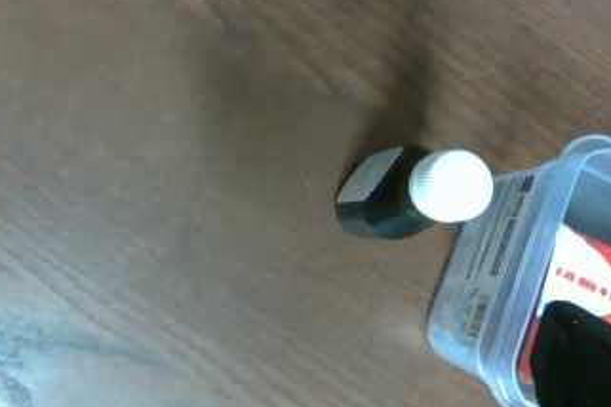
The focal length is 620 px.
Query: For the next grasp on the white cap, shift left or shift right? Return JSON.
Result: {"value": "right"}
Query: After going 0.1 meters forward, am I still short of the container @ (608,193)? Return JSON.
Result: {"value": true}
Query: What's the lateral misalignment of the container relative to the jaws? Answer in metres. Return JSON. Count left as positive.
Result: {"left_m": -0.199}
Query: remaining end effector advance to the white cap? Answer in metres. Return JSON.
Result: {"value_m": 0.150}
